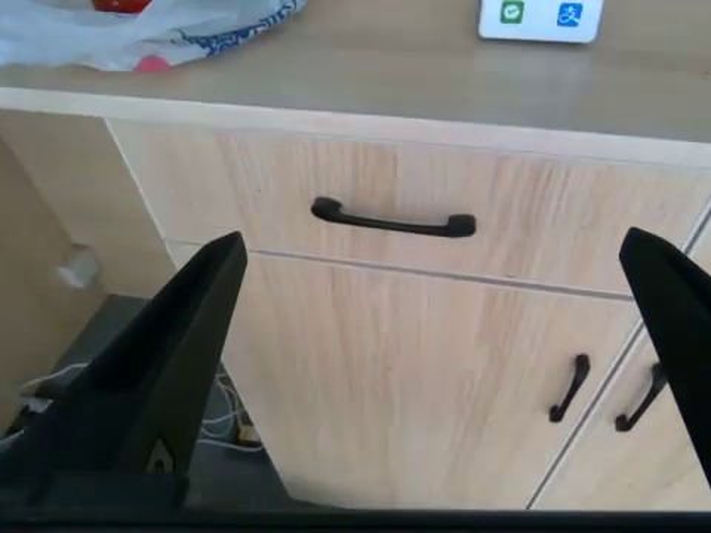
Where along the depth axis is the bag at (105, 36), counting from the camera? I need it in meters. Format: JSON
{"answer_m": 0.364}
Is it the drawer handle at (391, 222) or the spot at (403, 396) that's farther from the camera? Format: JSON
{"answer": "spot at (403, 396)"}
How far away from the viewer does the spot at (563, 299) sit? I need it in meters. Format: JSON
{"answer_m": 0.428}
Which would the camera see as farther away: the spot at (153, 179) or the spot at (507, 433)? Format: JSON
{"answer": "spot at (507, 433)"}
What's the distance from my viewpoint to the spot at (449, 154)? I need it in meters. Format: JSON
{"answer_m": 0.333}
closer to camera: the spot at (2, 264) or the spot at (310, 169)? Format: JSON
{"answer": "spot at (310, 169)"}
